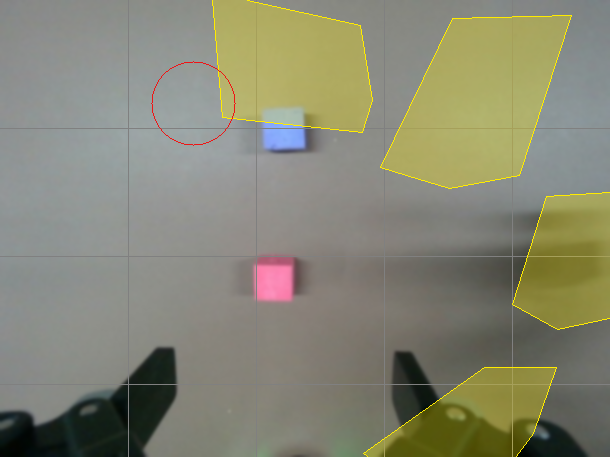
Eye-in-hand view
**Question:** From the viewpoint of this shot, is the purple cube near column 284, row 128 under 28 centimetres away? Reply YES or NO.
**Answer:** NO

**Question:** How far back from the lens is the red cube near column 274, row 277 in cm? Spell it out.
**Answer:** fifty-eight centimetres

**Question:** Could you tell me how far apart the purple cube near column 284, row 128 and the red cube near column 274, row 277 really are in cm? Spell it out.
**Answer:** twenty-three centimetres

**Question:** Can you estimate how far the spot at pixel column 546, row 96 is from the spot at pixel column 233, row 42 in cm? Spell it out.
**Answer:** fifty centimetres

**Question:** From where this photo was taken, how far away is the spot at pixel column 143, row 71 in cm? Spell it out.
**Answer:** fifty-nine centimetres

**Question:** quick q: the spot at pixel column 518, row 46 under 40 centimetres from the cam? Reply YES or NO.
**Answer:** NO

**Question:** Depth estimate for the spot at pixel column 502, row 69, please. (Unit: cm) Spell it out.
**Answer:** fifty-eight centimetres

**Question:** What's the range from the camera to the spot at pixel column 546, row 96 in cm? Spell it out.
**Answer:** fifty-nine centimetres

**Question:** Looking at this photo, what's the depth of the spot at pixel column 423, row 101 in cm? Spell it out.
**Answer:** fifty-nine centimetres

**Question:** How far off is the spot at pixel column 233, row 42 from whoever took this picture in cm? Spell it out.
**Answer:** fifty-eight centimetres

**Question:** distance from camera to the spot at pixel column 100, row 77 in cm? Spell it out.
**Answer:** fifty-nine centimetres

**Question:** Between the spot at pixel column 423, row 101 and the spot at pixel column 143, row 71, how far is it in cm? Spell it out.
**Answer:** forty-five centimetres

